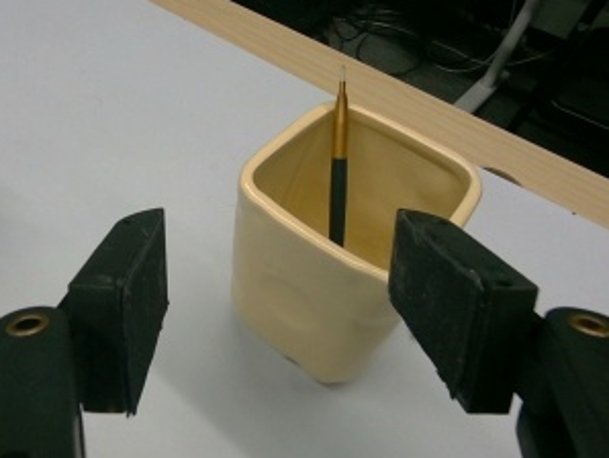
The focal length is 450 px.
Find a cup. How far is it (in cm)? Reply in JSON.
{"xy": [321, 297], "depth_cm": 17.5}
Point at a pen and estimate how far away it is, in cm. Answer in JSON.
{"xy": [338, 162], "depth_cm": 21.1}
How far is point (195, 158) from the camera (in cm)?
34.1
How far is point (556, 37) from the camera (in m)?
1.359
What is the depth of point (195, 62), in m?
0.425
